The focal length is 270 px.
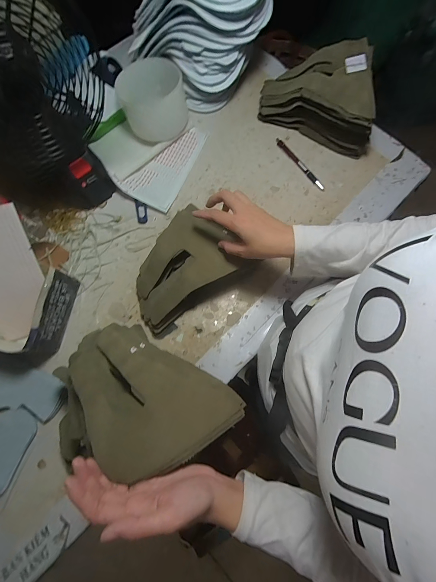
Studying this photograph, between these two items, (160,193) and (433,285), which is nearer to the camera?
(433,285)

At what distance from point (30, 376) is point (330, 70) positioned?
0.734 metres

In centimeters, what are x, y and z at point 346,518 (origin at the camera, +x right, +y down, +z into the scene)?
(7.9, 14.1, 17.0)

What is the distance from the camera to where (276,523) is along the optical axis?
0.274m

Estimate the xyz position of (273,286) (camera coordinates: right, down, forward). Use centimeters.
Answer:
(10.1, -0.9, 50.2)

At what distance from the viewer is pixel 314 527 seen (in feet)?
0.917

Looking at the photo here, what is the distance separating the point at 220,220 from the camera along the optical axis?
1.258ft

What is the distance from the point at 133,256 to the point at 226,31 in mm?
413

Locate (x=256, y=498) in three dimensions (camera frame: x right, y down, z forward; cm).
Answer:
(4.0, 21.8, 28.9)

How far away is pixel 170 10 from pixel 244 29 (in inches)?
4.99

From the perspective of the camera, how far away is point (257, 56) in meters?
0.610

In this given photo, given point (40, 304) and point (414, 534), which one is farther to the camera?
point (40, 304)

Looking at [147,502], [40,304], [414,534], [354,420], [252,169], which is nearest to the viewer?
[414,534]

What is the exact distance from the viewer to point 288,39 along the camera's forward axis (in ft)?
3.536

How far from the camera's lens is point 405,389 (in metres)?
0.161

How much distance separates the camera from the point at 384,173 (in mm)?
540

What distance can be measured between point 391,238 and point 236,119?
1.431 ft

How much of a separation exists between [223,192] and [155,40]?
0.365 metres

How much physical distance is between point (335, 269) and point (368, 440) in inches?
10.08

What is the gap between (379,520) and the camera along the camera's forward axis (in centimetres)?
15.4

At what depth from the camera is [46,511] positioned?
419 mm

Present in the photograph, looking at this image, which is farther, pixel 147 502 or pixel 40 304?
pixel 40 304

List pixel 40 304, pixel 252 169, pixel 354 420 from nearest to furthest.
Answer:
pixel 354 420 < pixel 40 304 < pixel 252 169
